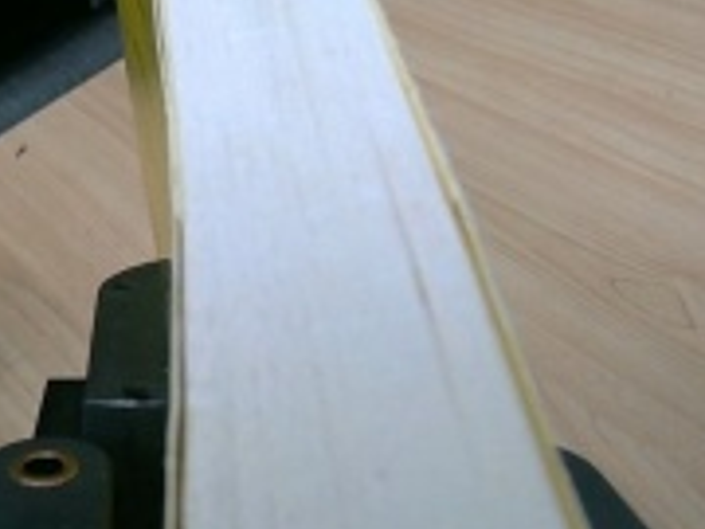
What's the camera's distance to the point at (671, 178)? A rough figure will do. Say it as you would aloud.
Thirty-six centimetres
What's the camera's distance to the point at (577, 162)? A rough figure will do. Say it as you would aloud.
Thirty-seven centimetres
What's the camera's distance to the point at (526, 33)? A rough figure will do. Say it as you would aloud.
Forty-four centimetres
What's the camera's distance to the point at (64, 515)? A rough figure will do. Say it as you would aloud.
Seven centimetres
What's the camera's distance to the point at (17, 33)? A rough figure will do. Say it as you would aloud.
One hundred forty-eight centimetres
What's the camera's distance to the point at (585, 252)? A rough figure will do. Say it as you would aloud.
Thirty-four centimetres
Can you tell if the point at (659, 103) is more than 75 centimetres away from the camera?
No
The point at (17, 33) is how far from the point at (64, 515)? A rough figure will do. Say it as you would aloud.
One hundred fifty-nine centimetres
